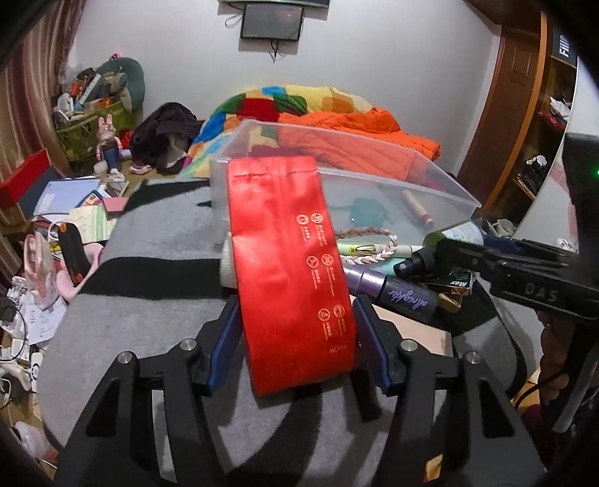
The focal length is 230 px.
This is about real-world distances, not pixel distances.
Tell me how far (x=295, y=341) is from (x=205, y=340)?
42 millimetres

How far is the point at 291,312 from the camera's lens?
104 mm

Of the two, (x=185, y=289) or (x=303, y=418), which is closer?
(x=303, y=418)

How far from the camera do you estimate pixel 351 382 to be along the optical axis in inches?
4.52

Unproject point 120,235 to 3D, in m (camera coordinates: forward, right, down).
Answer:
(0.185, -0.186, -0.007)

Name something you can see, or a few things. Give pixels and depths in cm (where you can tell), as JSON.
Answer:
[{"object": "bottle", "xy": [455, 234], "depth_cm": 15.8}, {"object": "red foil pouch", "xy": [289, 262], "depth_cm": 11.1}, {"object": "clear plastic bin", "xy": [442, 187]}]

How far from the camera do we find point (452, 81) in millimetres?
1366

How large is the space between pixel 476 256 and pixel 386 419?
11.5 centimetres

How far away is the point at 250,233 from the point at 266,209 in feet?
0.053

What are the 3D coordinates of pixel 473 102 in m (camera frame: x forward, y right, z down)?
(1.503, 1.759, -1.414)

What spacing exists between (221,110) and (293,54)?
103.2cm

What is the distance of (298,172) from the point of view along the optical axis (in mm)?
129

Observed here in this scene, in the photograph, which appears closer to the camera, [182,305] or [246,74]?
[182,305]

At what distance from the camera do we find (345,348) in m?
0.105

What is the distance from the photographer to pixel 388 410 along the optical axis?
10.0 centimetres

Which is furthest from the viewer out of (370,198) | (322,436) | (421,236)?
(421,236)

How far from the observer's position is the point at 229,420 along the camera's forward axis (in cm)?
8.8

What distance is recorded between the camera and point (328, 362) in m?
0.102
